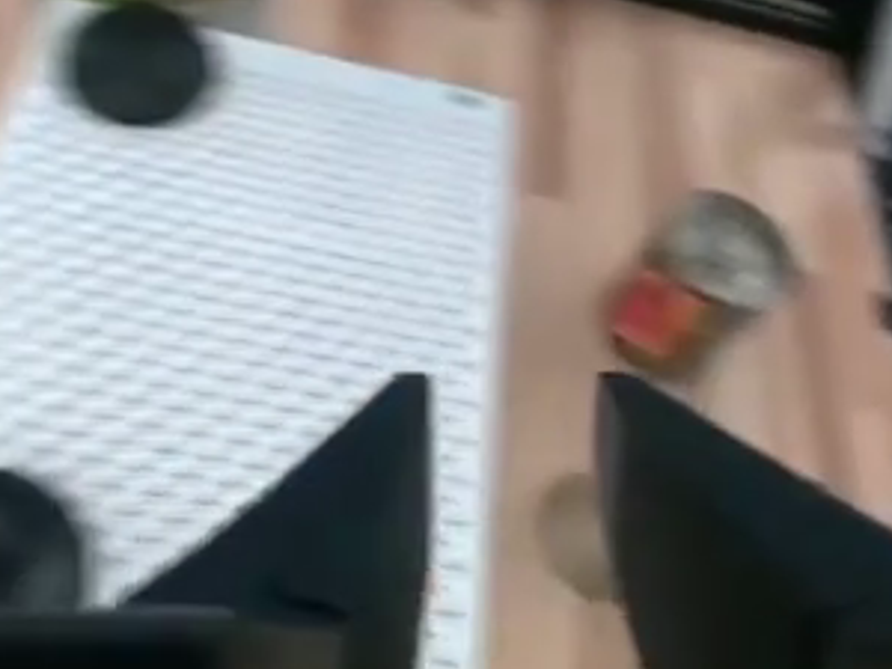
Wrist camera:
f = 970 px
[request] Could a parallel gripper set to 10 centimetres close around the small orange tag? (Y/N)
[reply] Y
